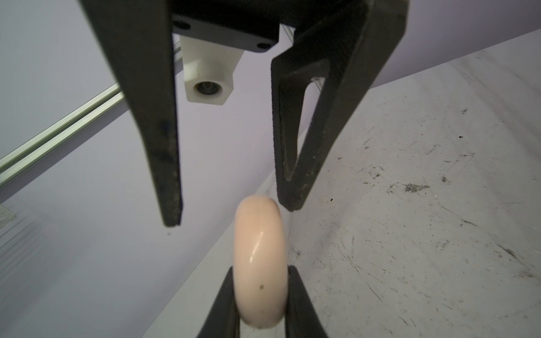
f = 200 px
[request] Which is closer: the spot at (454, 131), the closed pale pink charging case at (259, 260)?
[reply] Should be the closed pale pink charging case at (259, 260).
[request] For the spot at (475, 267) and the spot at (375, 270), whose distance to the camera is larger?
[reply] The spot at (375, 270) sits farther back.
[request] Depth of the spot at (138, 273) from the viewer? Measure in millimeters.
[reply] Looks like 454 millimeters.
[request] how far is it the spot at (375, 270) to the closed pale pink charging case at (259, 260)
Measure in millimeters.
[reply] It's about 222 millimeters.
[request] What's the distance from my viewpoint to the spot at (33, 30)? Measure in millimeters.
[reply] 352 millimeters.
[request] Is it more than 300 millimeters from the camera to the spot at (447, 314)? Reply YES or NO.
[reply] NO
